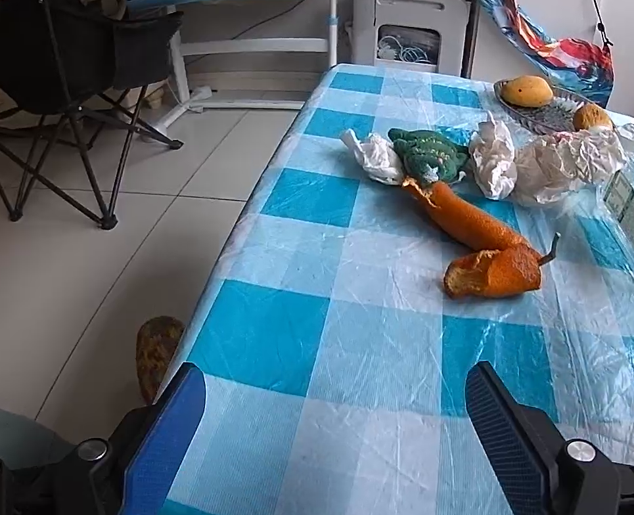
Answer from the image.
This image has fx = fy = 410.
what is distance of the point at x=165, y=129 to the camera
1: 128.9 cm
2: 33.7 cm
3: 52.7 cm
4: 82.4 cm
1
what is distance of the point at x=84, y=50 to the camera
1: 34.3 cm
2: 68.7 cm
2
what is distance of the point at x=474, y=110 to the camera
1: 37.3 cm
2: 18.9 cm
1
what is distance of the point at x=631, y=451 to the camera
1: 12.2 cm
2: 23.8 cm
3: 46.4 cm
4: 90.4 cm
1
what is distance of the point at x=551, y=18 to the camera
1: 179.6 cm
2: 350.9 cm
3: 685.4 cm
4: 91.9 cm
4
